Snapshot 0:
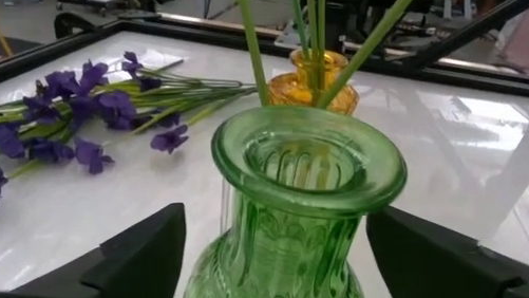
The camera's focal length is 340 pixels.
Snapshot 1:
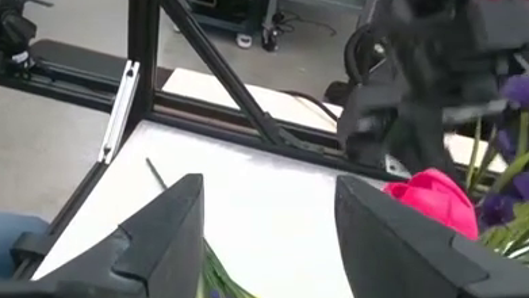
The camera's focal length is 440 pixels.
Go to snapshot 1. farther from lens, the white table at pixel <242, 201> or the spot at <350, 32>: The spot at <350, 32>
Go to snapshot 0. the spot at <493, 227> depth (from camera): 283 mm
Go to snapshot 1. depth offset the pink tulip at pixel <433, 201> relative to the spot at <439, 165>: -122 mm
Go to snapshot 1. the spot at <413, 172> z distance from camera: 329 mm
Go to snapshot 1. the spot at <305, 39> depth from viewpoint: 3012 mm
